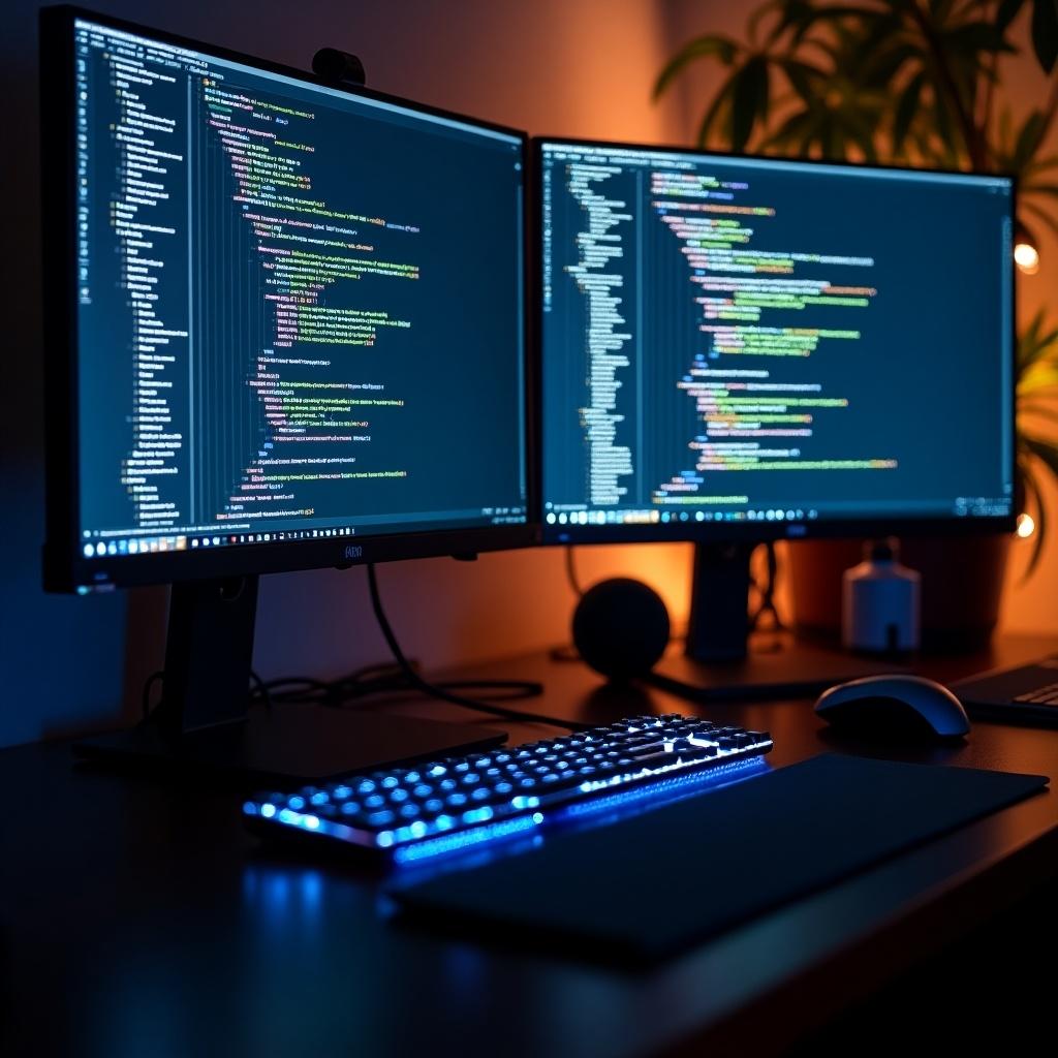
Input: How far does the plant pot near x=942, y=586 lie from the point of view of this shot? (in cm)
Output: Looks like 214.8 cm.
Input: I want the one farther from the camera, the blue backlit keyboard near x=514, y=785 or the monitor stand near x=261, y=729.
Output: The monitor stand, by depth.
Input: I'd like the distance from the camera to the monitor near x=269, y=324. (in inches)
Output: I'd estimate 60.9 in.
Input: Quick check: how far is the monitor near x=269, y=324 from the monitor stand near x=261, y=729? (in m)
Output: Best guess: 0.306 m.
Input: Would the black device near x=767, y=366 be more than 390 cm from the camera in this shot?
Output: nope
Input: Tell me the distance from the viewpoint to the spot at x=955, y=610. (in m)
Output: I'd estimate 2.147 m.
